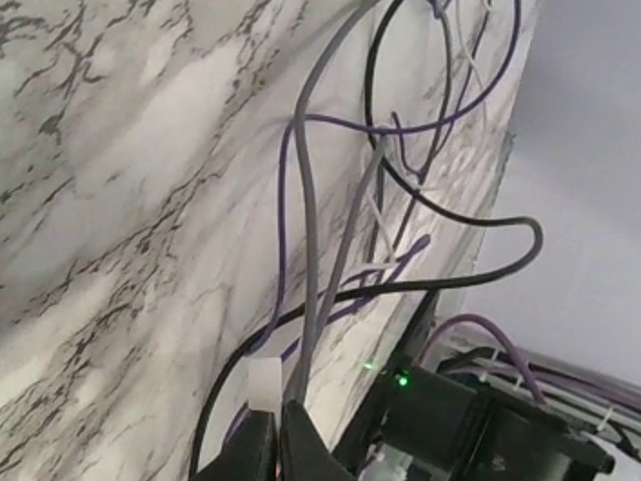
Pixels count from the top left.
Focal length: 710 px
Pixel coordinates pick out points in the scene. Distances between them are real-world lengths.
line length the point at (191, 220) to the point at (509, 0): 321 mm
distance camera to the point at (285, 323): 263 mm
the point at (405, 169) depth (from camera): 350 mm
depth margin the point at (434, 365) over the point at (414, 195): 172 mm
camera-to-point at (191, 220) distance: 174 mm
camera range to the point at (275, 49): 185 mm
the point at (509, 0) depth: 431 mm
